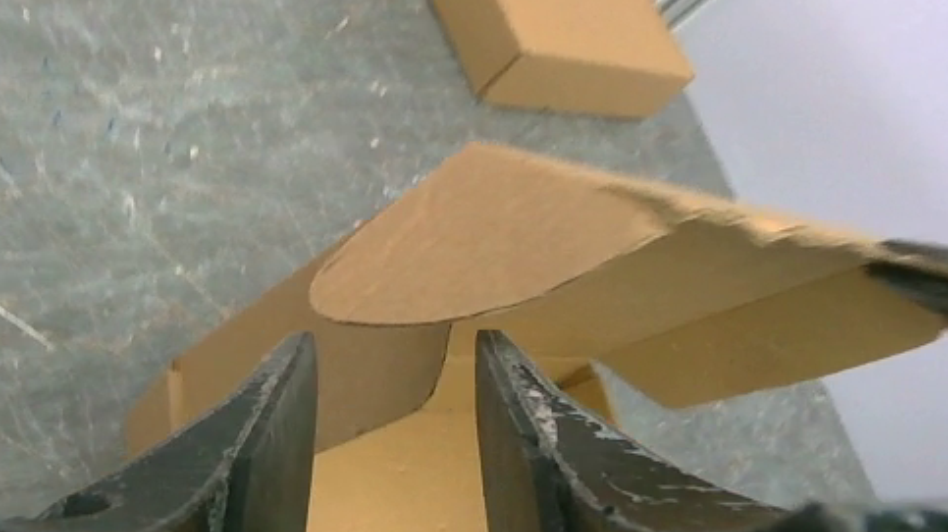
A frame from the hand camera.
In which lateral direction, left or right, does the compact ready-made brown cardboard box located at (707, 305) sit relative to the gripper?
right
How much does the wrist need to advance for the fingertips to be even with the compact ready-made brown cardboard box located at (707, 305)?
11.8 centimeters
